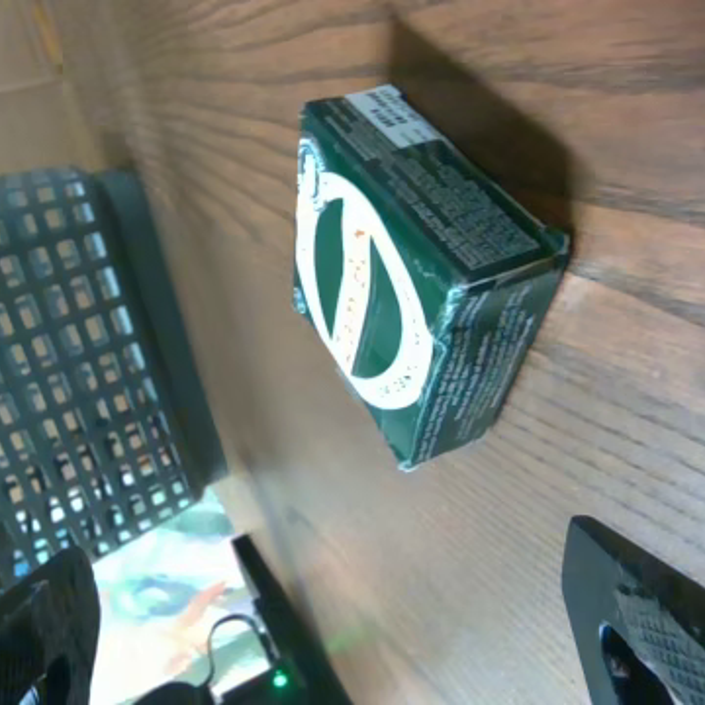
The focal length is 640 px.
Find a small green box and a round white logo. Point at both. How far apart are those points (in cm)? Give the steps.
Small green box: pixel (427, 261), depth ≈ 11.1 cm
Round white logo: pixel (388, 390), depth ≈ 14.3 cm
Difference in the image plane ≈ 2.5 cm
Depth difference = 14.3 - 11.1 = 3.2 cm
Straight-line distance = √(difference in the image plane² + depth difference²) = √(2.5² + 3.2²) = 4.1 cm
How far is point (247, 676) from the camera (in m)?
0.609
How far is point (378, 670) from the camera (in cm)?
35.5
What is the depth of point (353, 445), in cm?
25.9
